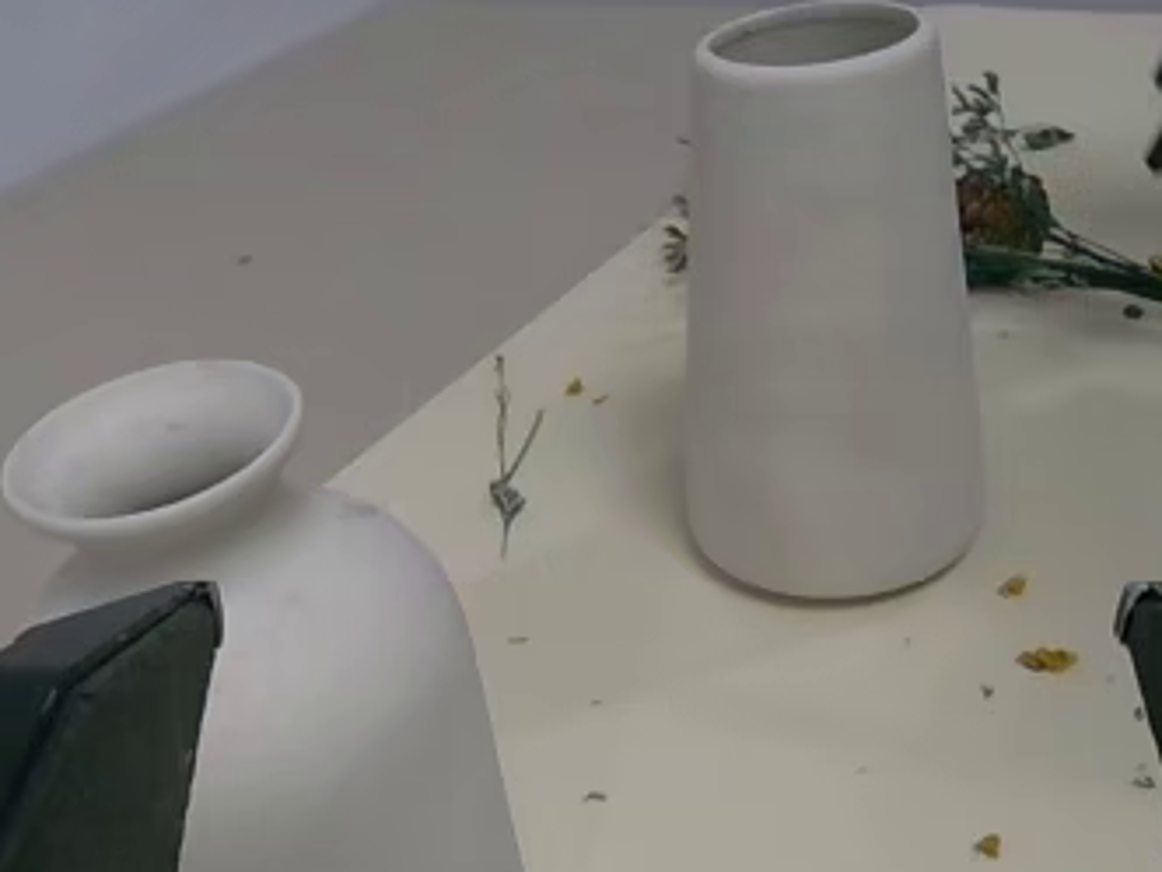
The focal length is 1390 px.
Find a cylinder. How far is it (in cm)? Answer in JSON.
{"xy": [831, 365], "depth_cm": 31.6}
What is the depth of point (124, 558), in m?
0.188
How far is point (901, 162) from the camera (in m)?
0.296
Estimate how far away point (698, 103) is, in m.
0.305
